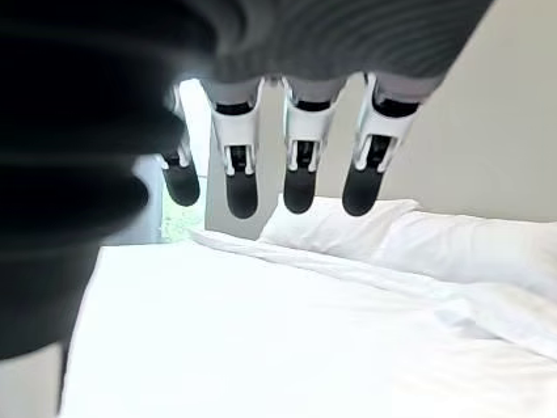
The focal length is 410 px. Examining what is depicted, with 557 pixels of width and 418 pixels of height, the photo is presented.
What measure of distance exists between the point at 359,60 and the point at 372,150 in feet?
0.283

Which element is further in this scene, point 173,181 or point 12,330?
point 173,181

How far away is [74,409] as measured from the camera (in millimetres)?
344

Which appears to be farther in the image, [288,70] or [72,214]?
[288,70]

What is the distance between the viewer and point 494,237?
3.002 ft

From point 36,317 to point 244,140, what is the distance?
0.124 meters

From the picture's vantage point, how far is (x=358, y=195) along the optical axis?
7.27 inches

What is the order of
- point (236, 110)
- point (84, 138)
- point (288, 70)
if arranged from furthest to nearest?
point (236, 110), point (288, 70), point (84, 138)

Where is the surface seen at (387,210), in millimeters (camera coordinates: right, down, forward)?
(255, 6, 1010)

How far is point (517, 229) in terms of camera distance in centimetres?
92.1

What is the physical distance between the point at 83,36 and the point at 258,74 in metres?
0.044

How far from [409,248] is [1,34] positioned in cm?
96.4

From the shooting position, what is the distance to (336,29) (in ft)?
0.257

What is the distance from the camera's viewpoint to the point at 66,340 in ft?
0.220

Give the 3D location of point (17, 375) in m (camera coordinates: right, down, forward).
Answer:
(-0.041, 0.026, 0.060)

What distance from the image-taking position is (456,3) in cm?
7.8

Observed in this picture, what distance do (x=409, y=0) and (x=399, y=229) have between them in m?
0.937

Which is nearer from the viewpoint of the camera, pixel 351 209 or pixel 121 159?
pixel 121 159

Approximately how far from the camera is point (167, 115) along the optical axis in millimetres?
62

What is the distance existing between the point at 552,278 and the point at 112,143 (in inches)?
38.85

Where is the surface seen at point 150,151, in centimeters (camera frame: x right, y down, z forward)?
(-1.9, -0.8, 6.2)

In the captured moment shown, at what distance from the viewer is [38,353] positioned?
0.062m

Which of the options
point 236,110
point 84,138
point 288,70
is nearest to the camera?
point 84,138
